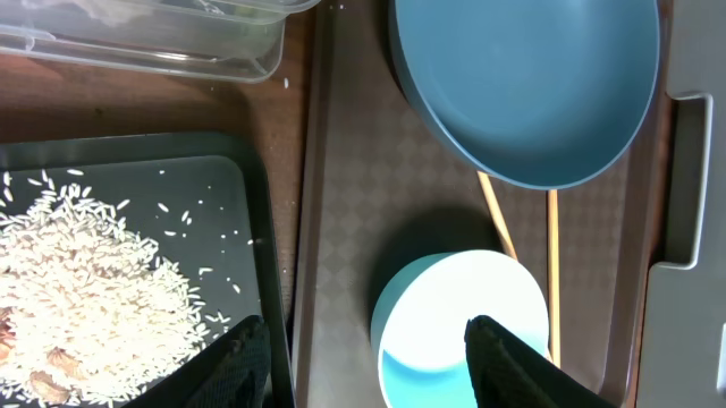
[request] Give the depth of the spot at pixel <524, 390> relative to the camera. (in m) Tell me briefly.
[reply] The depth is 0.064 m.
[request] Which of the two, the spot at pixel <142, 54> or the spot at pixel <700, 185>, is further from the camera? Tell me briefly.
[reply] Looks like the spot at pixel <700, 185>.
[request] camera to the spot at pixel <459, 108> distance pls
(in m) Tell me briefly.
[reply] Around 0.257 m.
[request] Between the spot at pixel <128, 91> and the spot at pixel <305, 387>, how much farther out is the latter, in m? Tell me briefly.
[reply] Something like 0.043 m.
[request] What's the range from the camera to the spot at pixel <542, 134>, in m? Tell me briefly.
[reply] Approximately 0.269 m.
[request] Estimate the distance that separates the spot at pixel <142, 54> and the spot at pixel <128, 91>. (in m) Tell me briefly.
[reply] 0.020 m or so.
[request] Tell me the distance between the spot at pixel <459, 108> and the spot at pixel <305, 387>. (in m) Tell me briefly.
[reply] Roughly 0.213 m in a straight line.
